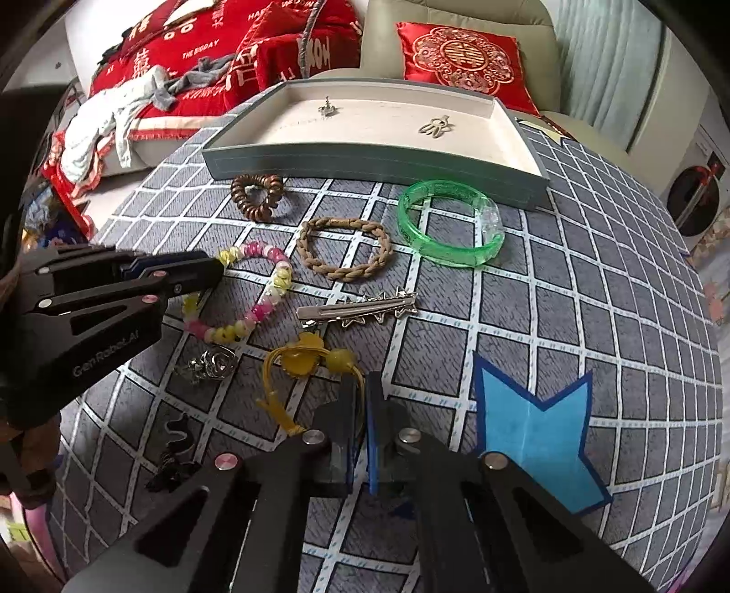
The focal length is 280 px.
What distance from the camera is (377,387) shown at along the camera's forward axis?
0.107m

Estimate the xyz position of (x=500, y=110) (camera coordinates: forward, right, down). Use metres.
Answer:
(0.244, 0.176, -0.247)

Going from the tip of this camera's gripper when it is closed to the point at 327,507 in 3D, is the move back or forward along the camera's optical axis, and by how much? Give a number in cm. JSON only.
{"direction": "back", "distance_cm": 2.7}

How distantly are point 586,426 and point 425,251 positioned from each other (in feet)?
0.475

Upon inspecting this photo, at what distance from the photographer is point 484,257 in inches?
6.14

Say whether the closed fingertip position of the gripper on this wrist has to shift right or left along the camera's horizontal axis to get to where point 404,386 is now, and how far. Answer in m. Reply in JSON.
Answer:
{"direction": "right", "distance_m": 0.022}

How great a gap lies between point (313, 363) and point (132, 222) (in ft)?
0.818

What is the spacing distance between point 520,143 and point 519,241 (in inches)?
5.06

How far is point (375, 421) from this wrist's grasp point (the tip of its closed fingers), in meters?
0.043

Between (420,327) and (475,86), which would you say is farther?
(475,86)

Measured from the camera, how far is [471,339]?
0.140m

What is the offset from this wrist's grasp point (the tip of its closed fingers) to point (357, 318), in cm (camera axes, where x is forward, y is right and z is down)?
(1.7, -0.1, -3.3)

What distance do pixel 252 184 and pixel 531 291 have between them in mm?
221

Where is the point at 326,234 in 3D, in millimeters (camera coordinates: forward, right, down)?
(177, -20, -50)

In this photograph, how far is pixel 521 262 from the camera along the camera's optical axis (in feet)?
0.539

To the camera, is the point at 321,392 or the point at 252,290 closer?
the point at 321,392

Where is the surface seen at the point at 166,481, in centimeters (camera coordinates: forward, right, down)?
(10.0, -9.9, 8.8)

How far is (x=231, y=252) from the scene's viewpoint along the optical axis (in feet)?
0.559

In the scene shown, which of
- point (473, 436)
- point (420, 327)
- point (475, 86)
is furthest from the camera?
point (475, 86)

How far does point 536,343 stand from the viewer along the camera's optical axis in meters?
0.137

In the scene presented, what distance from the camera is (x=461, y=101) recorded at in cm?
27.3

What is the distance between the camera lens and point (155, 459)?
108mm

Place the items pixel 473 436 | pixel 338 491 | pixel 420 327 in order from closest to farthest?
pixel 338 491 → pixel 473 436 → pixel 420 327

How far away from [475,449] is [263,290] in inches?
5.62

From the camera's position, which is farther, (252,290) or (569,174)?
(569,174)

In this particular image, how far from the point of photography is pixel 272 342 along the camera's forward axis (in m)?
0.142

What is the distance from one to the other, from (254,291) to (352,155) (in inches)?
4.71
